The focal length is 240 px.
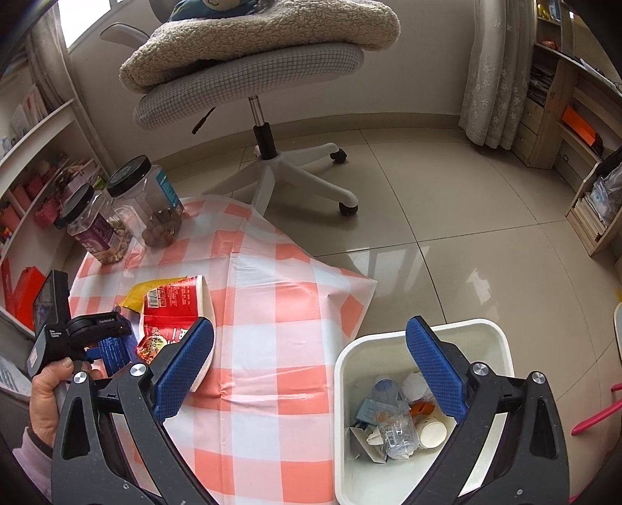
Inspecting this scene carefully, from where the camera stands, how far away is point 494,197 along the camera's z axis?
2.362 ft

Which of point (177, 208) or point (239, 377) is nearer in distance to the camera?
point (239, 377)

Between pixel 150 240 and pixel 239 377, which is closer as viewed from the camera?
pixel 239 377

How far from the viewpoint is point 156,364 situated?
0.232 feet

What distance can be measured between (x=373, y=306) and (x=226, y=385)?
1.326ft

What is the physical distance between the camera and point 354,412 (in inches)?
15.57

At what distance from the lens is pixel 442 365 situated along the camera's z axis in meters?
0.073

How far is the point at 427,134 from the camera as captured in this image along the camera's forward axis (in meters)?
1.023

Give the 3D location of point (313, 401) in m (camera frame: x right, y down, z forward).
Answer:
(0.003, 0.159, 0.223)

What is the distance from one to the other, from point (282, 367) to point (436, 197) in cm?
76.6

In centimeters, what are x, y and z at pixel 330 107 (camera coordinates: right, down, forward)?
(9.5, -72.0, 101.8)

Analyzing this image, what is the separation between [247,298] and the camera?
308 mm

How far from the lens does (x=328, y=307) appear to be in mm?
296

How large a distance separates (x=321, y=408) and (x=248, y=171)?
70.1cm

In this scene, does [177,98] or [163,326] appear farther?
[177,98]

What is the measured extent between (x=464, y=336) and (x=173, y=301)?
0.376 meters

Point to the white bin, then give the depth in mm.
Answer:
[380,360], 288 mm

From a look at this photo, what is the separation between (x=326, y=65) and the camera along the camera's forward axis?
322 millimetres
